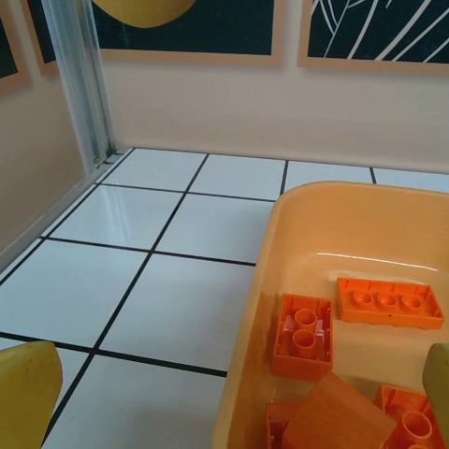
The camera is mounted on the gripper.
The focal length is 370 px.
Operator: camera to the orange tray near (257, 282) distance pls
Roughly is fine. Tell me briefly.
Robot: About 19 cm from the camera.
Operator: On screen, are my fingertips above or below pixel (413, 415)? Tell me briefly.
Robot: In the picture, the fingertips are above pixel (413, 415).
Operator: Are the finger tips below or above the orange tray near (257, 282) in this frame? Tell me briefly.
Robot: In the frame, the finger tips are below the orange tray near (257, 282).
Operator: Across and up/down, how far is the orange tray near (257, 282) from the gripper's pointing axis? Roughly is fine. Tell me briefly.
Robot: Go 1 cm to the right and 4 cm down.
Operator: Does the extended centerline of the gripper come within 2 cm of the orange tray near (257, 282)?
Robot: nope
